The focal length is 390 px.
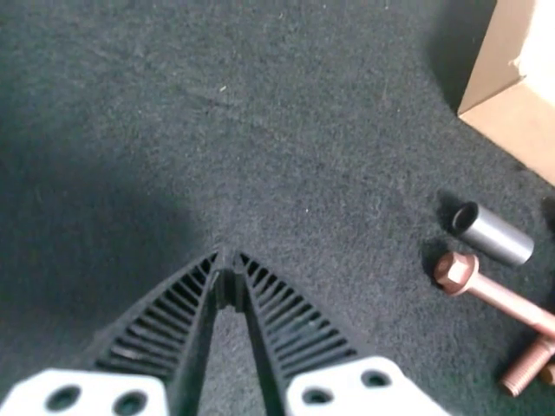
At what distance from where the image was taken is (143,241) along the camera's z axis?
13.8 cm

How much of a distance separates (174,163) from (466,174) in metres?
0.137

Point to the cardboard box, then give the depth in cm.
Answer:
(507, 87), 17.3 cm

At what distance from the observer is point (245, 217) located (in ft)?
0.496

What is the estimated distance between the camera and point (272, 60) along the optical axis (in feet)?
0.573

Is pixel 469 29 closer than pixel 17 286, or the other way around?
pixel 17 286

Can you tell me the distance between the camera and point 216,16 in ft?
0.562

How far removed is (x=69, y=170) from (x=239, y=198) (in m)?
0.060

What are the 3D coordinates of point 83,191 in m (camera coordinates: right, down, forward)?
(-0.063, -0.003, 0.135)

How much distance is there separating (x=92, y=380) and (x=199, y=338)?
0.027m

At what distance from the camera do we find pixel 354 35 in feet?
0.633

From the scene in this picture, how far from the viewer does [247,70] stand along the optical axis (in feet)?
0.555

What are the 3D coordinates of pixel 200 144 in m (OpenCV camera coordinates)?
(-0.026, -0.022, 0.153)

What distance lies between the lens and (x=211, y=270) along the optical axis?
11.4 cm

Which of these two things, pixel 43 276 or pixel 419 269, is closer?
pixel 43 276

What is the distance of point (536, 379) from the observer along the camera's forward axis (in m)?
0.172

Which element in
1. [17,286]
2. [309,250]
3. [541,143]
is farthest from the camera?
[541,143]

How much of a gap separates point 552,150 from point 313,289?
140mm
